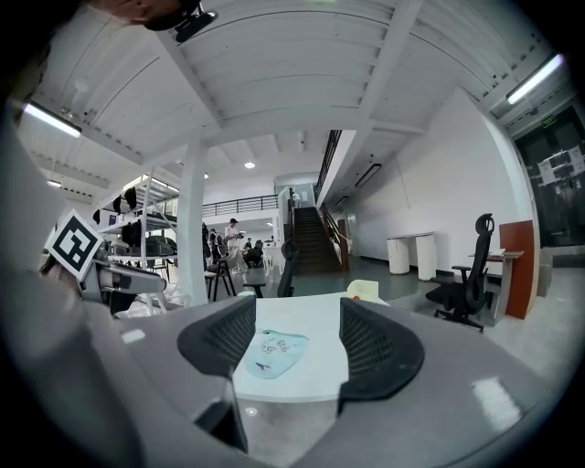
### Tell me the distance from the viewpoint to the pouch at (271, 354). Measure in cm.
27.7 cm

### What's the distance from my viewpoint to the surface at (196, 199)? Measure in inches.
59.9 in

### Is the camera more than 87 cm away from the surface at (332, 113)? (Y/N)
Y

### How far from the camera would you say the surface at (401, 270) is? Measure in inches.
87.9 in

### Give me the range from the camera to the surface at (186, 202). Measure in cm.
141.1 cm

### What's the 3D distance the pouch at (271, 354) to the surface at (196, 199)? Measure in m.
1.893 m

